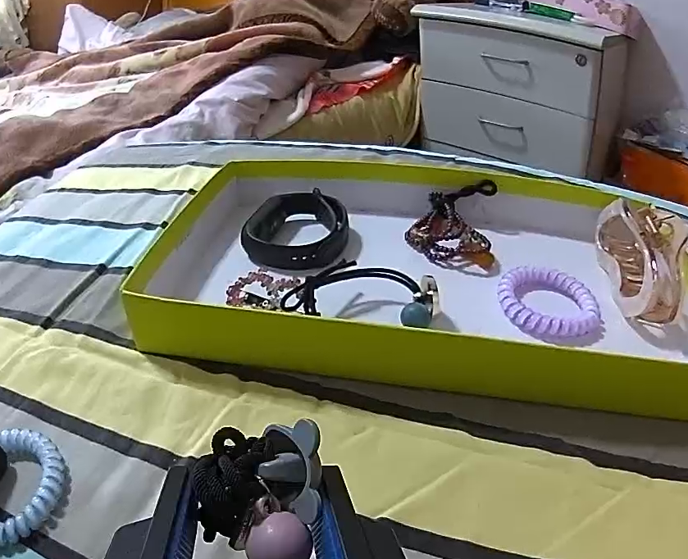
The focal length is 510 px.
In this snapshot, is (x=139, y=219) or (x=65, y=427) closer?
(x=65, y=427)

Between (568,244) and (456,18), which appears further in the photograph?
(456,18)

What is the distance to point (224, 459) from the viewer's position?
10.8 centimetres

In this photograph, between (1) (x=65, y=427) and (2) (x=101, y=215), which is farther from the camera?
(2) (x=101, y=215)

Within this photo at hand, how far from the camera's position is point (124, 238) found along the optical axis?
0.305m

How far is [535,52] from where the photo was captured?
85.3 centimetres

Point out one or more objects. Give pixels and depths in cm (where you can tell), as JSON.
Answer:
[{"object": "lime-green box", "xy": [416, 355], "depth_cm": 18.6}, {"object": "teal bead", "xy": [416, 314]}, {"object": "rumpled bed", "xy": [56, 134], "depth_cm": 66.8}]

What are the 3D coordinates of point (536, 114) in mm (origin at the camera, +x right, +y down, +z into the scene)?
(390, -333, 919)

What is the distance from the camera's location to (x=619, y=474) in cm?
16.2

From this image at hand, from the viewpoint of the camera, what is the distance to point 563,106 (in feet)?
2.870

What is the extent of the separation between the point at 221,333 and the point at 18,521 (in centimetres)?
10.8

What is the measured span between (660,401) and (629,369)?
28 millimetres

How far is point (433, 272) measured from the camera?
10.34 inches

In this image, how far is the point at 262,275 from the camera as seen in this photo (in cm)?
23.6

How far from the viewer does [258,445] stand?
11.1 cm

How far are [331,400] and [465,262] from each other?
0.389ft

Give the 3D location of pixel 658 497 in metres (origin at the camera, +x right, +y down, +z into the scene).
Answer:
(0.125, 0.074, 0.152)

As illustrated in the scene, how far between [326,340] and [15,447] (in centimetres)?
13.4
